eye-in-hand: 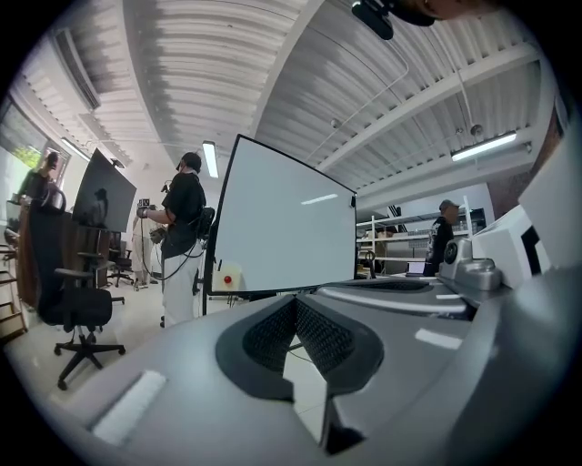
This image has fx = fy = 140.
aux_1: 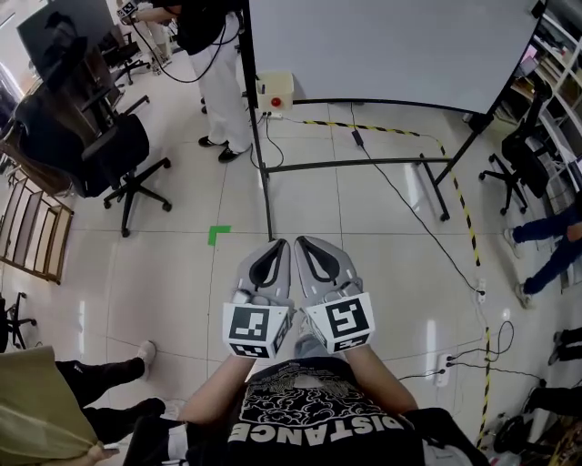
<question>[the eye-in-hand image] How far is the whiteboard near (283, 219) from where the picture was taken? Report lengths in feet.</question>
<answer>~2.7 ft</answer>
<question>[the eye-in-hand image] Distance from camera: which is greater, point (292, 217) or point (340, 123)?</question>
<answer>point (340, 123)</answer>
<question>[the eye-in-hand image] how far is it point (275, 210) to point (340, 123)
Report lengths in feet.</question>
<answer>~6.4 ft</answer>
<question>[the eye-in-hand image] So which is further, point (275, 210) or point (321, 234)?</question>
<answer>point (321, 234)</answer>
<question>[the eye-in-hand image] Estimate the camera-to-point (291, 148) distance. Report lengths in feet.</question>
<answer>~7.8 ft</answer>
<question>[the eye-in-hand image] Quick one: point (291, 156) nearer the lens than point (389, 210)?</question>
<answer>yep</answer>
